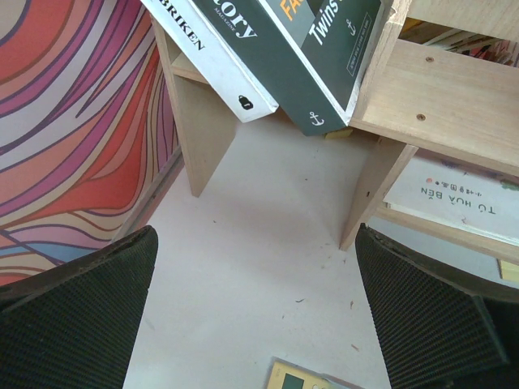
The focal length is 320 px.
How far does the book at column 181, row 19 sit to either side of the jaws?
left 4.9 cm
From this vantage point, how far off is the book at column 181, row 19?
roughly 20.6 cm
